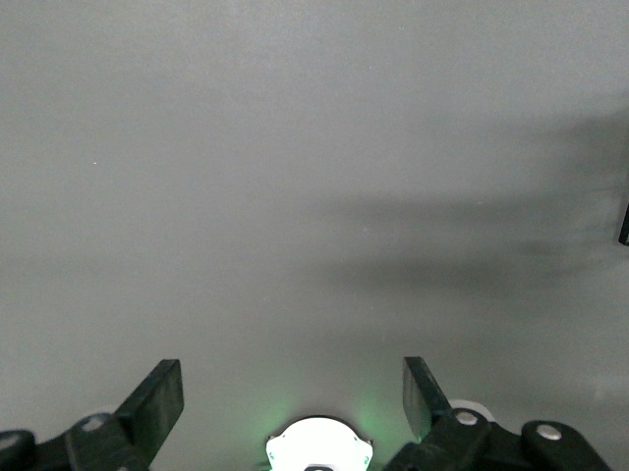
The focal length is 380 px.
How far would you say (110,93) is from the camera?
0.48 metres

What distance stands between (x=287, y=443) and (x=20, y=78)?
65.3 centimetres

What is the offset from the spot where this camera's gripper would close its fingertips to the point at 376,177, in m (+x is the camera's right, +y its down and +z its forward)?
(0.089, -0.145, 0.339)

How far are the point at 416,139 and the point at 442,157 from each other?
0.04m

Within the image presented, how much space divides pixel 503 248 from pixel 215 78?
0.45 meters

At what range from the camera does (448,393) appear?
2.050ft

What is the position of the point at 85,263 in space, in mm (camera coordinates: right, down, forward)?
(-344, 35, 561)

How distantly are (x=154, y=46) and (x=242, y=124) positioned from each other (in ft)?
0.44

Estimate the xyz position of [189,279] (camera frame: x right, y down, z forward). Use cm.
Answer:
(-19.1, 5.9, 56.6)

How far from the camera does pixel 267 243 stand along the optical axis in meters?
0.54

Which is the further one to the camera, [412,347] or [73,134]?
[412,347]

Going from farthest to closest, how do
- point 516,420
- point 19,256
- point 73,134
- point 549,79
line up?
point 516,420
point 19,256
point 73,134
point 549,79

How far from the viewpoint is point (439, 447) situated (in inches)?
3.50

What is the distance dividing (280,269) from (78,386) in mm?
421

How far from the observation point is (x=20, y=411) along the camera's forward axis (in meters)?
0.67

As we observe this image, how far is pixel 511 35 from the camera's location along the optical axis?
1.442ft

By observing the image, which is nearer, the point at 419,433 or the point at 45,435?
the point at 419,433

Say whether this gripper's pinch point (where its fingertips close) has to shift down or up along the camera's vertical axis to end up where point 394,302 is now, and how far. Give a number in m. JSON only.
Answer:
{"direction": "down", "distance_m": 0.032}

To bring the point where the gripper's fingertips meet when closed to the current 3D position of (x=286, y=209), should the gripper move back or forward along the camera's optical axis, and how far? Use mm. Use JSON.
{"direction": "forward", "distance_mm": 359}

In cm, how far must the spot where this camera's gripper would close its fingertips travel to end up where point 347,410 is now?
53.7

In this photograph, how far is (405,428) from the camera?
0.66m

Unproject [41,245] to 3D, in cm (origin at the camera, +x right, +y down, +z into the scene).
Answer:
(-40.4, 0.9, 55.3)

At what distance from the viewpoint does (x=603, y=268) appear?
1.771 ft

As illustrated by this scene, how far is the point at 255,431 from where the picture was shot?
2.193 ft

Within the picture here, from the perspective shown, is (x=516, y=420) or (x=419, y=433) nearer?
(x=419, y=433)

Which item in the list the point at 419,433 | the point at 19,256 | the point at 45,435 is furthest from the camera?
the point at 45,435

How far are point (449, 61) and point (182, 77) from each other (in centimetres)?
32.5
